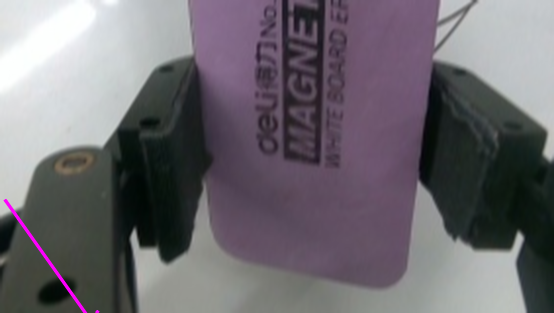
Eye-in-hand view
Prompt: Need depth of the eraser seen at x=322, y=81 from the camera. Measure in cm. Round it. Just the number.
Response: 9

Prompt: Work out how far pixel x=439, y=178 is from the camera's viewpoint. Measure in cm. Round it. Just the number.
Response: 10

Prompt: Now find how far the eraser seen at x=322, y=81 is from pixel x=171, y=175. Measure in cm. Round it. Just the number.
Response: 4

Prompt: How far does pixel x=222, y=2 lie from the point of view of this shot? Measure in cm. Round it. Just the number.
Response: 9

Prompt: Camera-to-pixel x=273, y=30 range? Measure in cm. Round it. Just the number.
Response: 9

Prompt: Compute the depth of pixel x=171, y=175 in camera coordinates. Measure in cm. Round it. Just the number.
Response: 8

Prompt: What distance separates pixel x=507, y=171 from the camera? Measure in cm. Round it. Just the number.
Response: 8

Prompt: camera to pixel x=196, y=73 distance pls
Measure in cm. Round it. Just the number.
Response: 10

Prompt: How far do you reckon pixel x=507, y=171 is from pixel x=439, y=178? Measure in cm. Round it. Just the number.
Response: 2

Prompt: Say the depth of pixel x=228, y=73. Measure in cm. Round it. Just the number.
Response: 10

